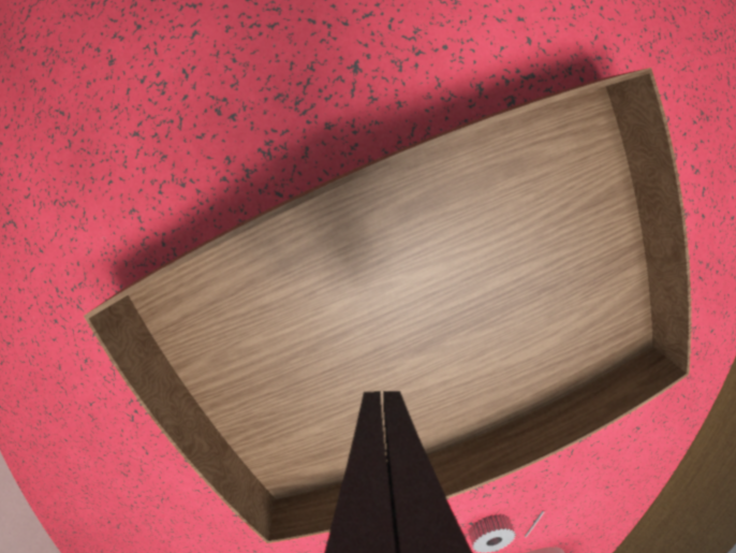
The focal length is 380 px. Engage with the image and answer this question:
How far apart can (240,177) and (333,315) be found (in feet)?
0.29

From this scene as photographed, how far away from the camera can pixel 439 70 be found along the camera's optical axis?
17.4 cm

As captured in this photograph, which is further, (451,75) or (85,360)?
(85,360)

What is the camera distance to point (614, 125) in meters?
0.18

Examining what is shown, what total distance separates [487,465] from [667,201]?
0.622 feet

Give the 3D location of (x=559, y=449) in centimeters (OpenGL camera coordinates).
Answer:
(11.6, -10.5, -19.8)

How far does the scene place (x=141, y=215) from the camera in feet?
0.63

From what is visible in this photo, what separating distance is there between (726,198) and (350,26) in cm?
28.9

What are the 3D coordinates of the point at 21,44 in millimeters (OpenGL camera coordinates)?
(-233, 155, -149)

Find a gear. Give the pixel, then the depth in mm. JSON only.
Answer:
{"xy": [491, 529], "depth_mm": 262}

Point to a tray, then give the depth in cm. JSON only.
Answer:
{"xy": [427, 301], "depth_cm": 20.9}

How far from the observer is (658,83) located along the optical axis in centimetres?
17.2

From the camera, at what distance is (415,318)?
21.2 centimetres

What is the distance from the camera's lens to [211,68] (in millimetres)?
169

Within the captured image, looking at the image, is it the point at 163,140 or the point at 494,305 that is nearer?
the point at 163,140

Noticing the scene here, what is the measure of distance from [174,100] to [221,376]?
6.42 inches

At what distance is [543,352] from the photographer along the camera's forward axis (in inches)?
8.76

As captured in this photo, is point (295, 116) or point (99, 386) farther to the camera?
point (99, 386)

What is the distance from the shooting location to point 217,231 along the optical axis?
196 millimetres
